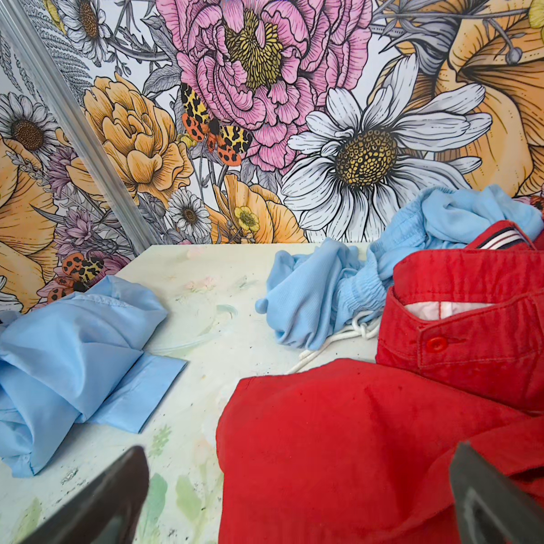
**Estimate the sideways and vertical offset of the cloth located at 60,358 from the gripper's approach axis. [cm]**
Move the gripper 28.7 cm left and 15.2 cm down.

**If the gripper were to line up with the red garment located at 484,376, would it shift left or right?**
Right, I think.

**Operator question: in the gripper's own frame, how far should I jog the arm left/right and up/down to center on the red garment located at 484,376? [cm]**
Shift 14.3 cm right and 7.3 cm down.

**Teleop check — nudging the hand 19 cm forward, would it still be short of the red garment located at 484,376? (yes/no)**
no

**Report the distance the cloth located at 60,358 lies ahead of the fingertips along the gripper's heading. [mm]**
The cloth located at 60,358 is 237 mm ahead.

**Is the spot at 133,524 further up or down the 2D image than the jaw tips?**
The spot at 133,524 is further down in the 2D image.

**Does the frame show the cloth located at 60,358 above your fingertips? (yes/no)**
Yes.

